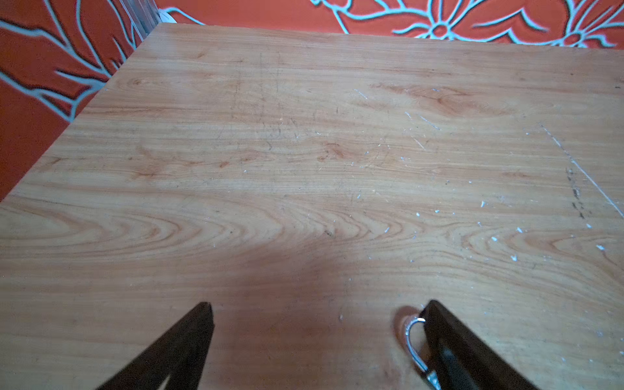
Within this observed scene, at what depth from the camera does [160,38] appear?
339 mm

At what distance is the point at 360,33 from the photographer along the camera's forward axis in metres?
0.390

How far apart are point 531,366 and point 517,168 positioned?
0.167 meters

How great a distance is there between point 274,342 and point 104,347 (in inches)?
4.20

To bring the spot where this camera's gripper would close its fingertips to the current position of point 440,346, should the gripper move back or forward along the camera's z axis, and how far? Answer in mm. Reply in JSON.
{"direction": "back", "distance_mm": 18}

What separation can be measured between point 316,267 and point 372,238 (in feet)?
0.170

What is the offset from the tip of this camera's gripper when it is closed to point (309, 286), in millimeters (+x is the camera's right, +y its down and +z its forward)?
(-5, 17, 67)

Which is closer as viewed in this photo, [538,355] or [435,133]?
[538,355]

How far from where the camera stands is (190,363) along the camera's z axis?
0.271 ft

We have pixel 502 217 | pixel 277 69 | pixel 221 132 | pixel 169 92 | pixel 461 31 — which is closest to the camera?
pixel 502 217

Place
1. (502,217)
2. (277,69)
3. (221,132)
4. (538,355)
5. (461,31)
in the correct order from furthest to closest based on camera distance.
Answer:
1. (461,31)
2. (277,69)
3. (221,132)
4. (502,217)
5. (538,355)

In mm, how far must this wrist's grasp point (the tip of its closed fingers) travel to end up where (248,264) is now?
90

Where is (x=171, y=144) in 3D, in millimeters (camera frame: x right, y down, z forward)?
(-152, -42, 228)

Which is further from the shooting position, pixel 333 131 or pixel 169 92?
pixel 169 92

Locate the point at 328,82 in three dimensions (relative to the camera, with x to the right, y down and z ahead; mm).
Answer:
(15, -132, 294)

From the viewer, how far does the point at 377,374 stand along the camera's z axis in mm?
136

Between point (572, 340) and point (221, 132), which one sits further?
point (221, 132)

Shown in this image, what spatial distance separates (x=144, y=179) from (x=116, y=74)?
186 mm

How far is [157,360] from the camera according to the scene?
0.216 ft

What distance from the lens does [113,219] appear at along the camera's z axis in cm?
18.3

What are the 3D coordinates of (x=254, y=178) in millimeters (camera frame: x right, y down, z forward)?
(-60, -8, 210)

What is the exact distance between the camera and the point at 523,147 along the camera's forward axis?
0.792 feet

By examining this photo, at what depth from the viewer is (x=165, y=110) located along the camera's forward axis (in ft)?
0.838

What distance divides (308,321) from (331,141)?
161 millimetres

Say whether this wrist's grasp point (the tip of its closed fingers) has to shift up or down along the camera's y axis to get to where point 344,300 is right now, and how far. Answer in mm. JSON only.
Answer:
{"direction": "down", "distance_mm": 25}

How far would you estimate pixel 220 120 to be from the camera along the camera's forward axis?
0.819ft

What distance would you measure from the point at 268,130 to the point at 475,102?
0.263 metres
